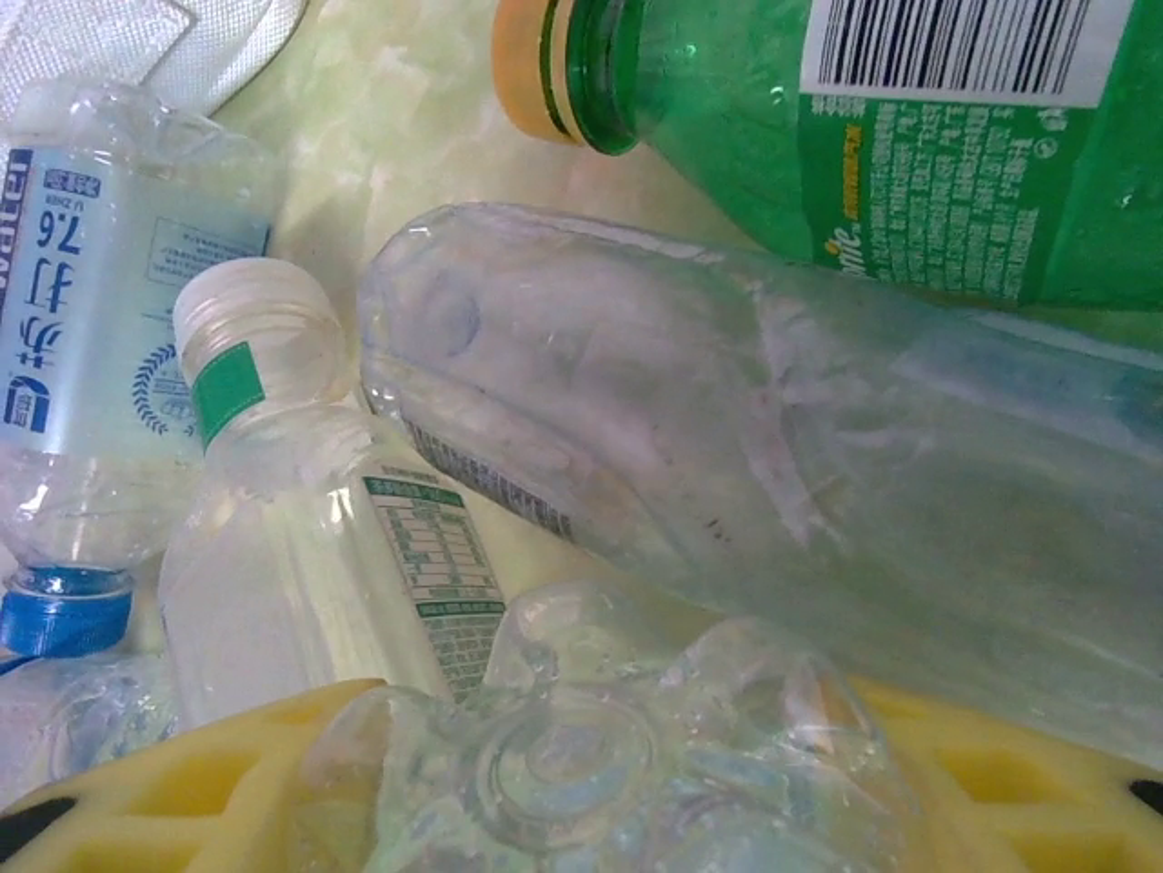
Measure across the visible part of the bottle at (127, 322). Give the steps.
Physical span ≈ 16.0 cm
Edge pixels: (102, 647), (146, 91)
Span in the image = √((146 - 102)² + (647 - 91)²) = 558 px
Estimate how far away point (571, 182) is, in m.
0.168
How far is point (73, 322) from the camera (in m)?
0.177
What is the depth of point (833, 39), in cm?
8.0
